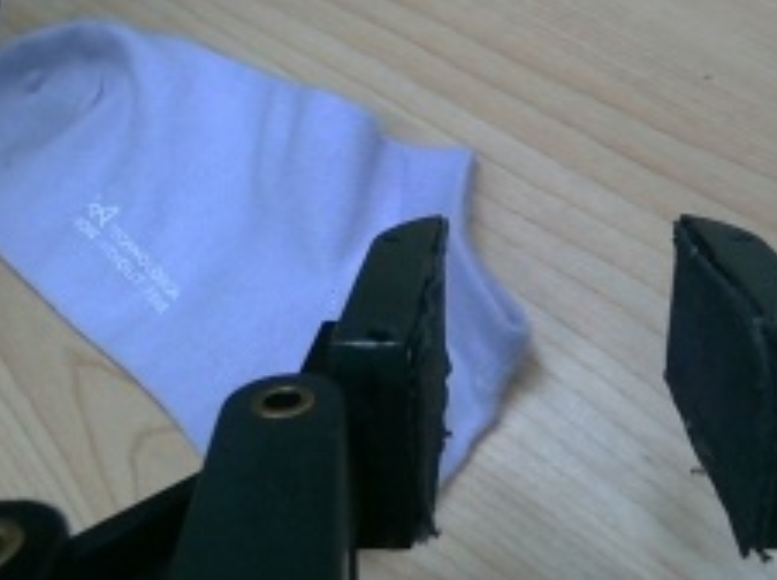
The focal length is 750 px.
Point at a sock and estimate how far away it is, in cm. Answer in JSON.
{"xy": [177, 188], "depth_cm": 19.2}
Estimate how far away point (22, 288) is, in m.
0.189
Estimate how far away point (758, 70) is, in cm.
19.0
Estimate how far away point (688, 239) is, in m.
0.098
